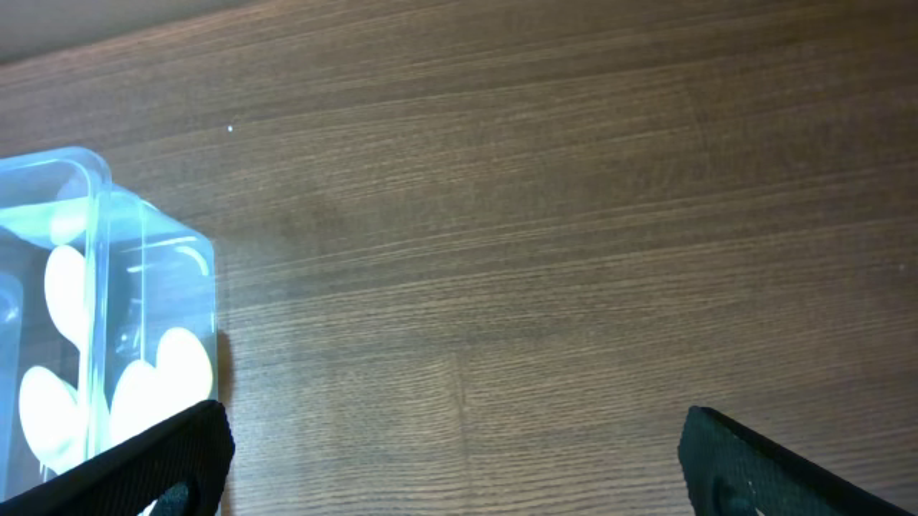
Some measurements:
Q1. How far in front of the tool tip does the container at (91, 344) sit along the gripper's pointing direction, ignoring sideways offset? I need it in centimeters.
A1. The container at (91, 344) is 8.4 centimeters ahead.

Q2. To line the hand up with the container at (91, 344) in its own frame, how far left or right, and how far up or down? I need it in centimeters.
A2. You'd move 15.0 centimeters left and 4.1 centimeters down.

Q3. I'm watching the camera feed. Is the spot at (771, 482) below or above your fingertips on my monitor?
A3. In the picture, the spot at (771, 482) is below the fingertips.

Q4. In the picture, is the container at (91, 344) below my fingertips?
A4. No.

